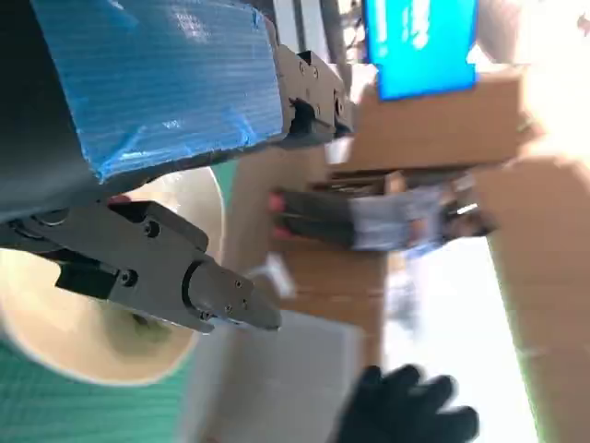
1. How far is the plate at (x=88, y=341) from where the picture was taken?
Approx. 0.30 m
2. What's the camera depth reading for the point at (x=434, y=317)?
Approx. 2.21 m
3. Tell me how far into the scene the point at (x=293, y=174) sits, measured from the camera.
Approx. 3.18 m
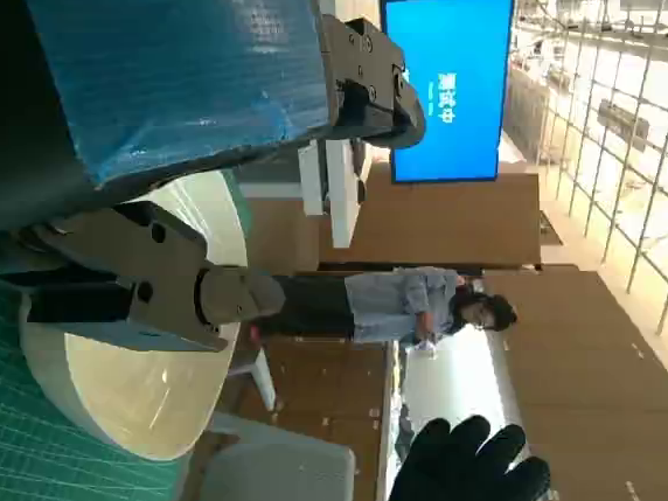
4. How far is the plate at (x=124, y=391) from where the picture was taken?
Approx. 0.36 m
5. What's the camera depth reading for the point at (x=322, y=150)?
Approx. 1.36 m
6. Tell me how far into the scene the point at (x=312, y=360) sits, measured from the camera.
Approx. 2.74 m
